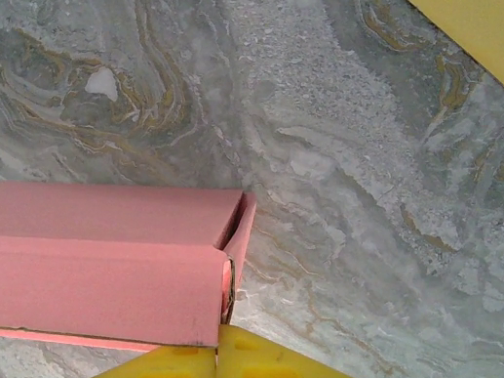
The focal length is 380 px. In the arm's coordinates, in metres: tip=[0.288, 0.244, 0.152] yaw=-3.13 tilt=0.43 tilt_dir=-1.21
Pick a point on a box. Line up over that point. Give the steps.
Box: pixel (64, 262)
Going straight down, the gripper lands at: (249, 253)
Error right in the picture: about -0.041 m
Error up in the picture: about 0.020 m, after correcting for the viewing angle (in raw pixels, the point is below the landing spot)
Picture right, in the arm's axes = (cos(yaw), sin(yaw)) = (cos(-3.13), sin(-3.13)) = (-1.000, -0.012)
Picture up, in the arm's axes = (-sin(yaw), cos(yaw)) = (0.012, -1.000)
Move = error right * picture right + error up * picture up = -0.041 * (-1.000, -0.012) + 0.020 * (0.012, -1.000) = (0.041, -0.020) m
New position = tip + move = (0.288, 0.244) + (0.041, -0.020) = (0.329, 0.224) m
Length of the move = sqrt(0.041^2 + (-0.020)^2) = 0.046 m
Already lined up (within 0.02 m)? 0.046 >= 0.02, so no
